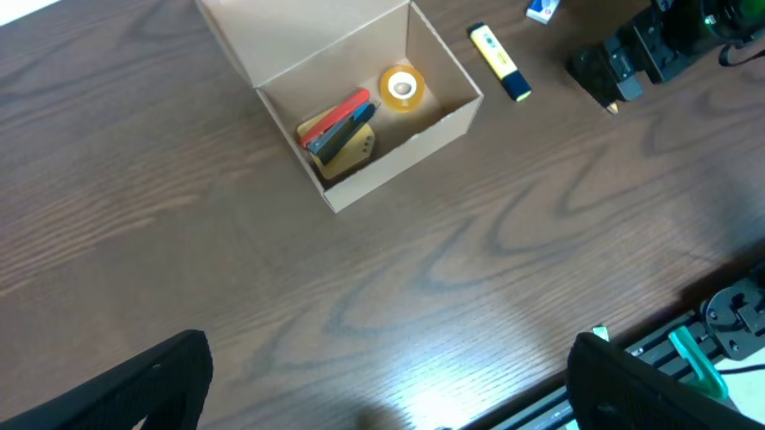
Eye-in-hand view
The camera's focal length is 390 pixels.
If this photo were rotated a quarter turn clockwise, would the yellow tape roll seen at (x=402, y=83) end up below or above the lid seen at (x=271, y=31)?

below

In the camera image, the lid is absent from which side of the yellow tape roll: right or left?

right

